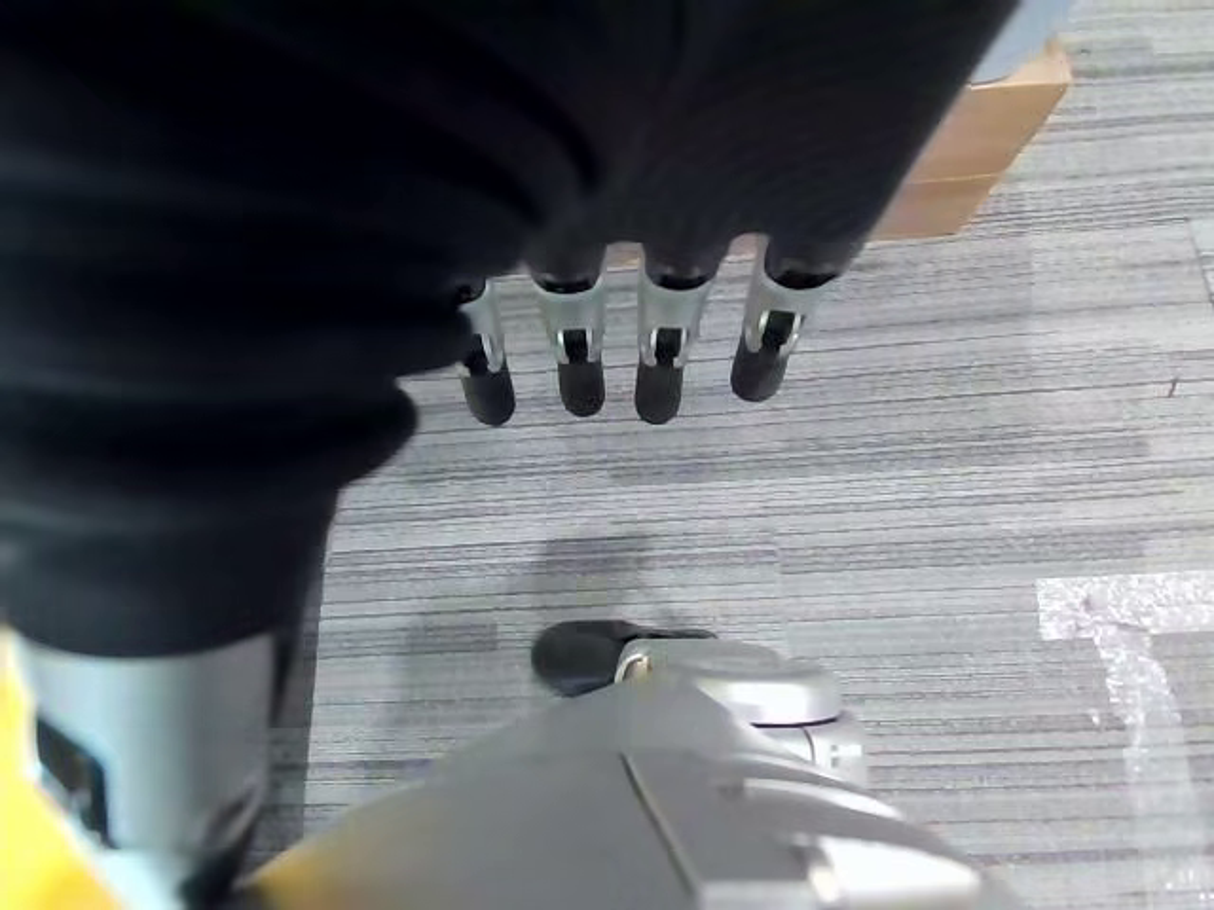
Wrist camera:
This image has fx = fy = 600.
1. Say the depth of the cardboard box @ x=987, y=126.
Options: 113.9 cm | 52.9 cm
52.9 cm
